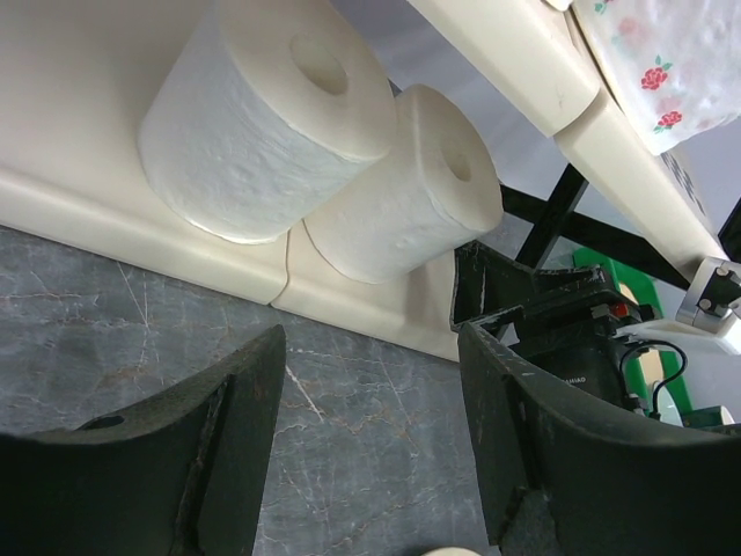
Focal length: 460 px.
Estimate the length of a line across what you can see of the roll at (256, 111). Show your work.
True size ≈ 14.6 cm
Opposite edges: (154, 190), (357, 35)
Size in pixels = sqrt((357 - 154)^2 + (190 - 35)^2) = 255 px
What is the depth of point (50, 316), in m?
0.219
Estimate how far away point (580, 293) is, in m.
0.253
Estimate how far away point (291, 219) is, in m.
0.272
